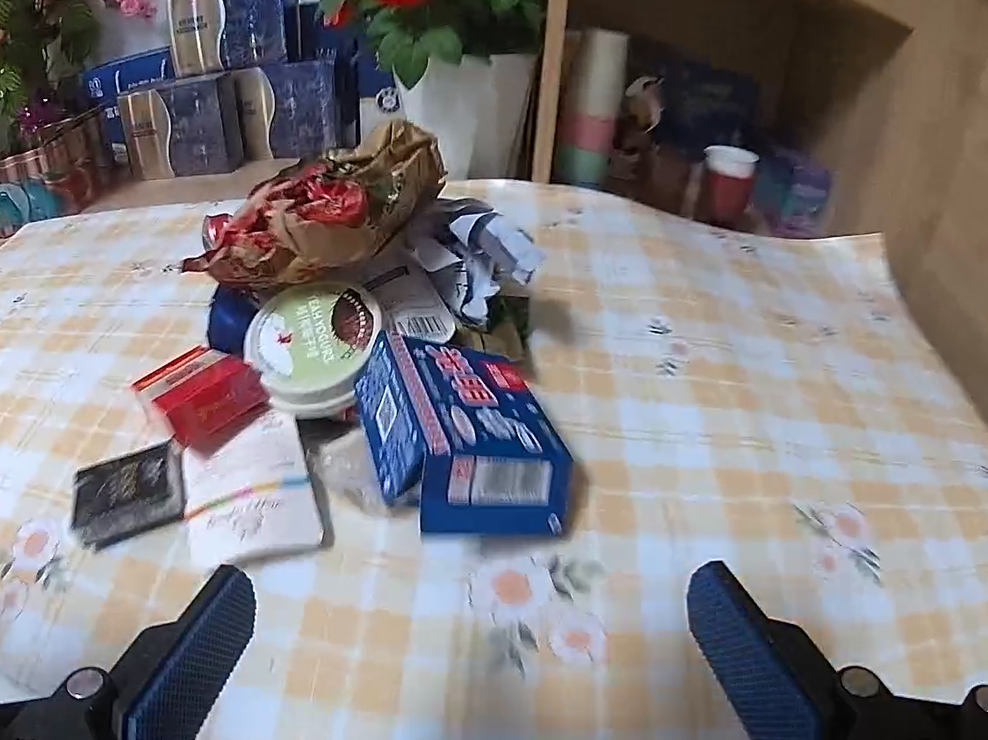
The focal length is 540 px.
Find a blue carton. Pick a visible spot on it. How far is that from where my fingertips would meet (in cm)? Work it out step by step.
Where the fingertips would meet: at (477, 569), depth ~ 12.9 cm
Blue carton: at (450, 418), depth ~ 23.5 cm
Ahead = object depth - fingertip depth = 23.5 - 12.9 = 10.6 cm
Right of the fingertips ~ -1.1 cm
Down from the fingertips ~ -3.8 cm
Distance = sqrt(ahead**2 + right**2 + down**2) = sqrt(10.6**2 + (-1.1)**2 + (-3.8)**2) = 11.3 cm
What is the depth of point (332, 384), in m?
0.274
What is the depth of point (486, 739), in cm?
18.8
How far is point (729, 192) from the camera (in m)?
0.570
